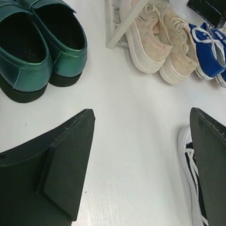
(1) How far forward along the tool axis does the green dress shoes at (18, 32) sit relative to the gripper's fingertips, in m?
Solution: 0.227 meters.
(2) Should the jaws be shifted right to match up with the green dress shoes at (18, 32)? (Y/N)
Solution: N.
